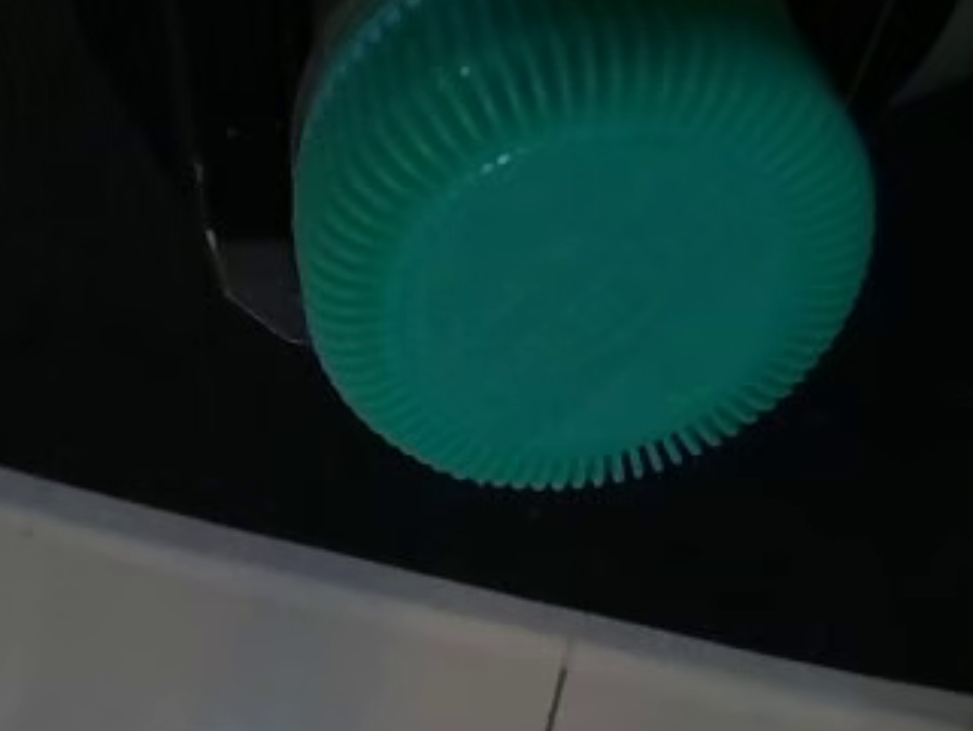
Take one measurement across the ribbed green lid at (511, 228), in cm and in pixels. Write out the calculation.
Real span ≈ 3.1 cm
Edge pixels: (312, 328), (819, 75)
Span in pixels = √((819 - 312)² + (328 - 75)²) = 567 px
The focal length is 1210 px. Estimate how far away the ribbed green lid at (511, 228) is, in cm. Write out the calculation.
Distance = focal length × real span / span in pixels = 1210 × 3.1 / 567 = 6.6 cm
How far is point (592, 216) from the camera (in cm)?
6.5
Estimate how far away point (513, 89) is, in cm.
6.1
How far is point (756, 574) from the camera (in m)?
0.632
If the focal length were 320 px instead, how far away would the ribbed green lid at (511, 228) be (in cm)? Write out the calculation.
Distance = focal length × real span / span in pixels = 320 × 3.1 / 567 = 1.7 cm
